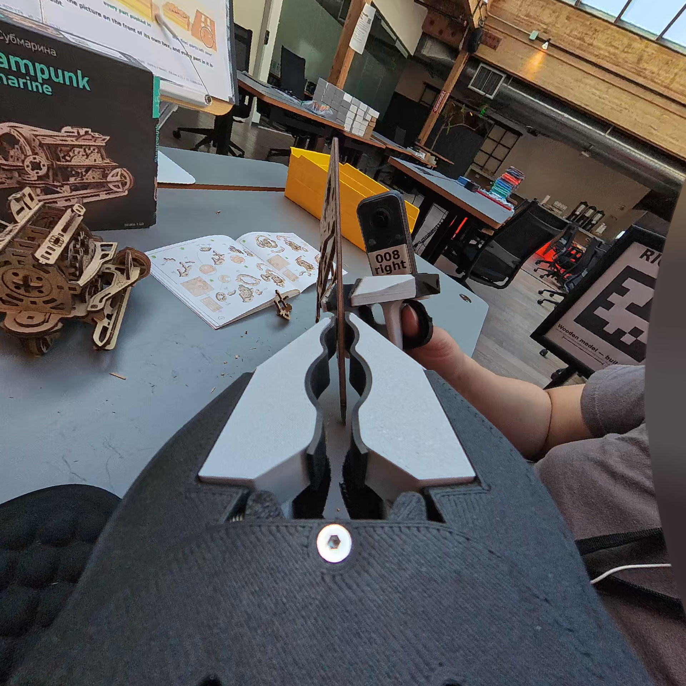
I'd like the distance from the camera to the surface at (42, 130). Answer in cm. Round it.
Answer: 26 centimeters
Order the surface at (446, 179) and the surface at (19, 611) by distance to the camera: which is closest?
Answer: the surface at (19, 611)
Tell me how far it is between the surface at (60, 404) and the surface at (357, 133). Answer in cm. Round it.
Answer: 378 centimeters
